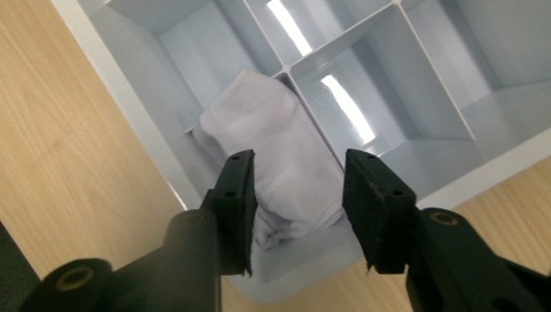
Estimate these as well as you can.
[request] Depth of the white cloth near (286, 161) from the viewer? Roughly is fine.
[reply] About 14 centimeters.
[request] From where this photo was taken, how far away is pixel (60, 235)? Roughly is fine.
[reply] About 20 centimeters.
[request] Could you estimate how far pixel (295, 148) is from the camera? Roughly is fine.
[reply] About 14 centimeters.
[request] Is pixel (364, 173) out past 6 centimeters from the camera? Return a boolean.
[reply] True
